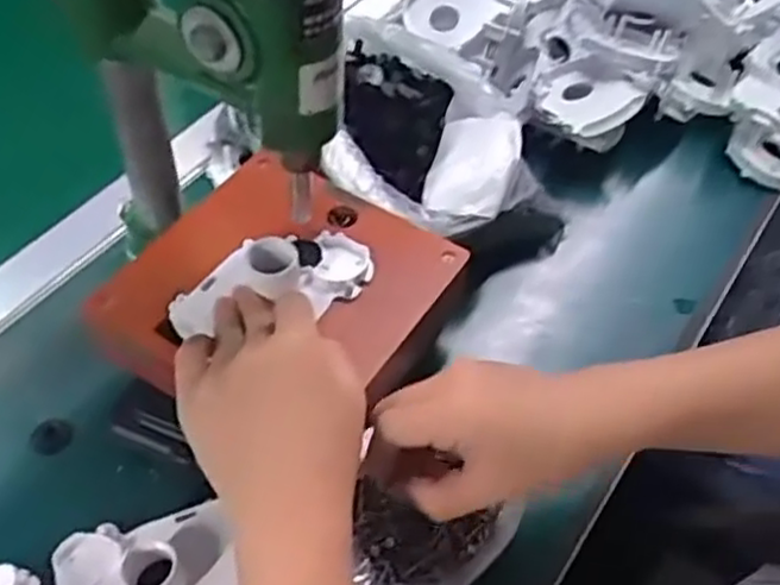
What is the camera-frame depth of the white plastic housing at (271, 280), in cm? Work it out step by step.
Opposite edges: (168, 304), (374, 268)
True size across the view ≈ 11.0 cm
Size in the image = √((374 - 168)² + (304 - 268)²) = 209 px
Focal length ≈ 840 px
Depth = focal length × true size / size in the image = 840 × 11.0 / 209 = 44.2 cm
